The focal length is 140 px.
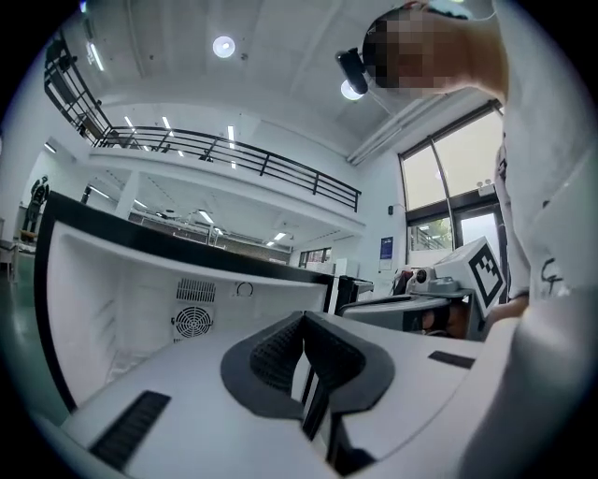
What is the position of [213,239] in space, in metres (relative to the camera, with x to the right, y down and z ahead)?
(-1.587, -0.040, 2.304)

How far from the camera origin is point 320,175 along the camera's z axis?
3087 millimetres

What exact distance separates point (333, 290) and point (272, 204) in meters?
2.424

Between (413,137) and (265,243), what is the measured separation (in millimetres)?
5396

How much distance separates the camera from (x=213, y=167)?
2.049 metres

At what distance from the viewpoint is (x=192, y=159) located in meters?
1.907

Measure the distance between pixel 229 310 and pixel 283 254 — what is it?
5.255 metres

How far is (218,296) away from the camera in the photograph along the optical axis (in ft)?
0.995

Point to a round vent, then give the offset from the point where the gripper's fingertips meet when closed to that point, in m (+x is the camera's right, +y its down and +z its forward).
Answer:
[192,324], offset (-0.253, 0.130, 0.133)

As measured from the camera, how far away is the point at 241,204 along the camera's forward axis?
8.862 ft

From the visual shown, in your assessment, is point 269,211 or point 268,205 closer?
point 268,205

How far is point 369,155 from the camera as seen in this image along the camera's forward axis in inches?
127.92

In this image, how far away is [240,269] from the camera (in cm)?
14.7

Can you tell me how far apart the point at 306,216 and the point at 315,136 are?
7.315ft

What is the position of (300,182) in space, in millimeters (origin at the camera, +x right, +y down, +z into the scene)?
(-32, -1275, 2903)

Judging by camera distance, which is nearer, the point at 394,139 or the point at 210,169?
the point at 210,169

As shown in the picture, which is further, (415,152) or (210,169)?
(415,152)

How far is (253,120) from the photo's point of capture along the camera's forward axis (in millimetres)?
2756
